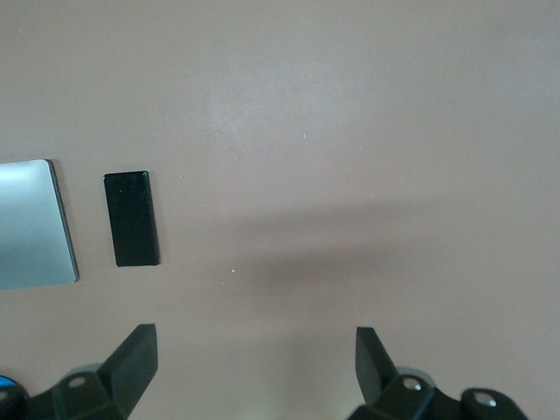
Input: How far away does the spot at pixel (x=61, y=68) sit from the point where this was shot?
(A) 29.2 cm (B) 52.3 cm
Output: B
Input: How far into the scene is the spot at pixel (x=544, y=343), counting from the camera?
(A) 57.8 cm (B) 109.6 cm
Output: A
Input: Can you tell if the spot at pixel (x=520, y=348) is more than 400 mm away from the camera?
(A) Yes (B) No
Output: A
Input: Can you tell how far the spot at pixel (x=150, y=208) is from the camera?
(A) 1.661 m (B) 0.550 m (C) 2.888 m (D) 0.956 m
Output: B
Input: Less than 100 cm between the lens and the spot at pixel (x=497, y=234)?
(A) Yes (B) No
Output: A
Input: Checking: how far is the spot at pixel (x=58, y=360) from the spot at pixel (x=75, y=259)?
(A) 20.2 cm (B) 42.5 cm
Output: A
